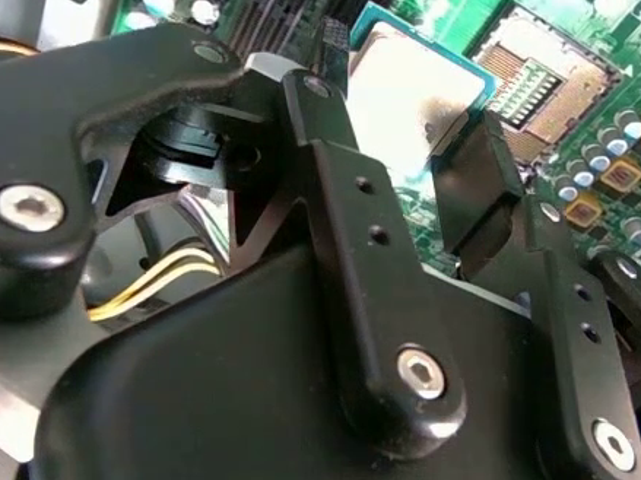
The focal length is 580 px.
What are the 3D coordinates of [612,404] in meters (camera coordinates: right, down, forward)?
(0.041, 0.023, 0.079)

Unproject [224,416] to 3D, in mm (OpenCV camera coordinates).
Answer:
(-10, 18, 62)

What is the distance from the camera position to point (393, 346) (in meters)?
0.069

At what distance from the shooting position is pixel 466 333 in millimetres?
87

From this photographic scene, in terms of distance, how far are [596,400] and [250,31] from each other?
0.440ft

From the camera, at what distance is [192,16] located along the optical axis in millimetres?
164

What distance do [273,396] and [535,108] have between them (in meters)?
0.143

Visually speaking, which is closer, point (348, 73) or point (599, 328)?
point (599, 328)

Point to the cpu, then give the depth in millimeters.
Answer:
(405,89), 145 millimeters

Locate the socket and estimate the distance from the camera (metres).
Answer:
(543, 82), 0.169 metres

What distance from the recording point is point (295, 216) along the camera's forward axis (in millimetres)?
98

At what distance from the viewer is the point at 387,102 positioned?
5.81 inches

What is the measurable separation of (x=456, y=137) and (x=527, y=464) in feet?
0.322

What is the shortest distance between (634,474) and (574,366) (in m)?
0.016

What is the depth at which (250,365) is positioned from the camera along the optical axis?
0.068 meters

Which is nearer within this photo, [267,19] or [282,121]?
[282,121]

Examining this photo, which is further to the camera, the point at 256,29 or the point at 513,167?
the point at 256,29

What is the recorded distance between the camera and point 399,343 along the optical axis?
0.228 feet

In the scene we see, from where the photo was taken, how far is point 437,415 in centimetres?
6.4
